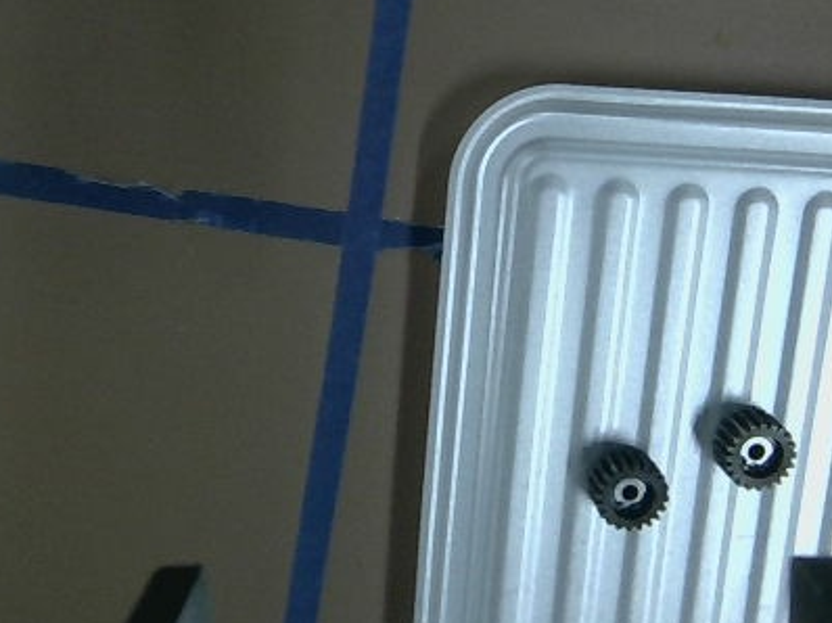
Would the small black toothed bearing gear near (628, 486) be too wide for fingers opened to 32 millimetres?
No.

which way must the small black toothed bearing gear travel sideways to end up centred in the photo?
Left.

